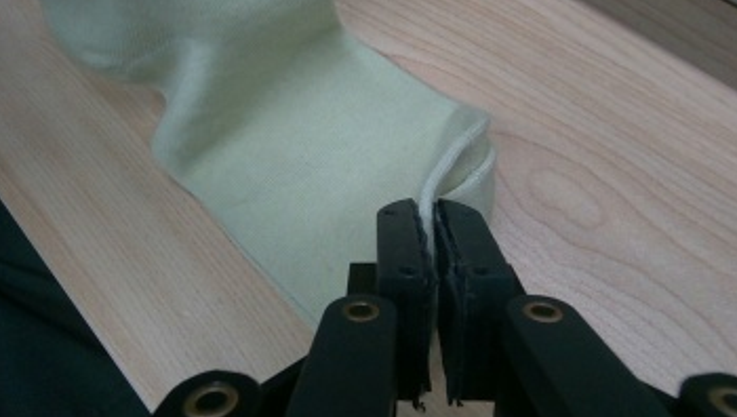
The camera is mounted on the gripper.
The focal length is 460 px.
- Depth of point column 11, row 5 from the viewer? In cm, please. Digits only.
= 20.8
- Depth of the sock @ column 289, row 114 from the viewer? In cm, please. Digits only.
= 15.1
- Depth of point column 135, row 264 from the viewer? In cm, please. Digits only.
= 15.6
